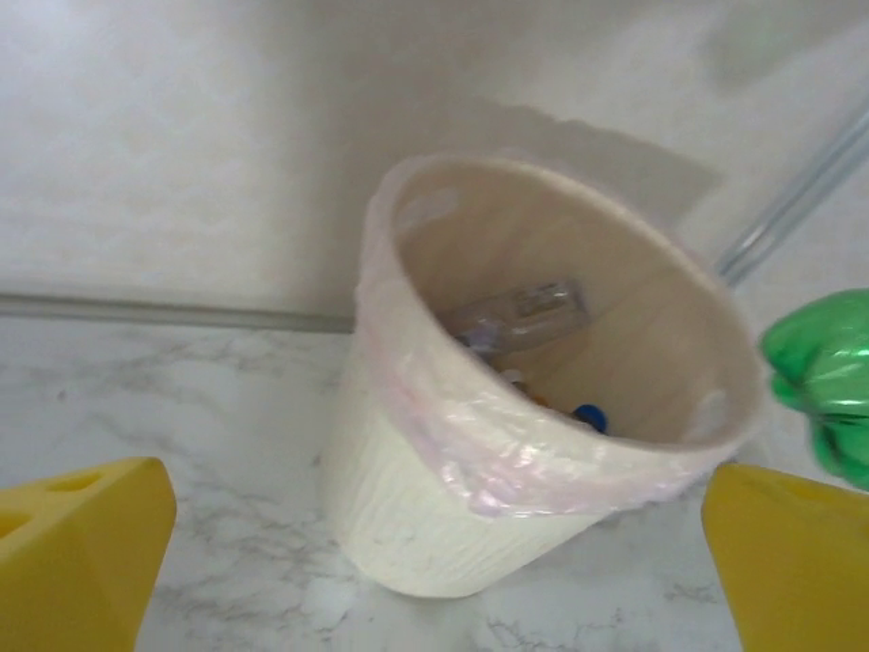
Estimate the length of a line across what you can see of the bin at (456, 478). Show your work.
Real size ≈ 30.7 cm
Opposite edges: (515, 569), (586, 185)
Apparent size = √((586 - 515)² + (569 - 185)²) = 391 px
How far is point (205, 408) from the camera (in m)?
0.51
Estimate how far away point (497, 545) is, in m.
0.35
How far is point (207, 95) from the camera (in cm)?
42.8
